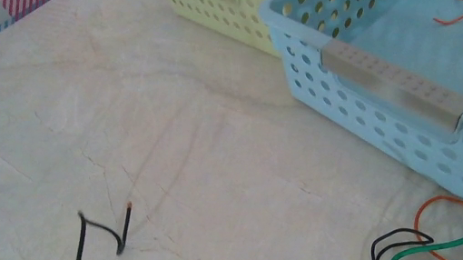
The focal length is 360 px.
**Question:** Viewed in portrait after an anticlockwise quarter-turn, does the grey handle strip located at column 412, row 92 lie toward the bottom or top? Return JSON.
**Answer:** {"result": "top"}

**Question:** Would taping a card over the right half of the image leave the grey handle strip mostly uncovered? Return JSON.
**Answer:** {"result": "no"}

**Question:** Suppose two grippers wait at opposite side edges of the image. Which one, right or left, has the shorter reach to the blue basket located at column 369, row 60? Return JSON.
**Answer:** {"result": "right"}

